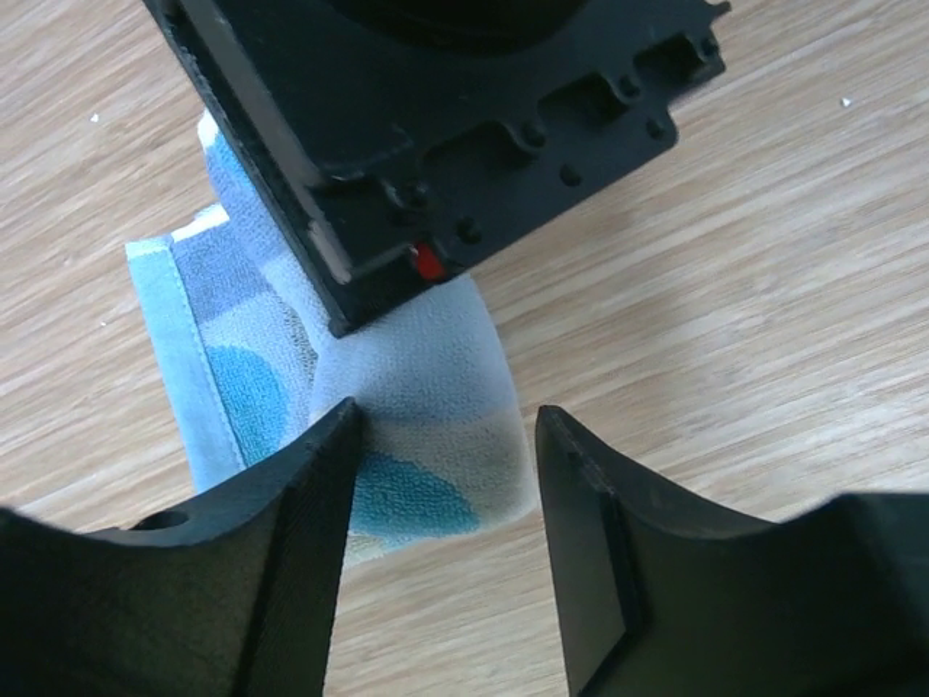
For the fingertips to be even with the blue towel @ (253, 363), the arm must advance 1 inch.
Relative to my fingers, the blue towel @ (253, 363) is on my left.
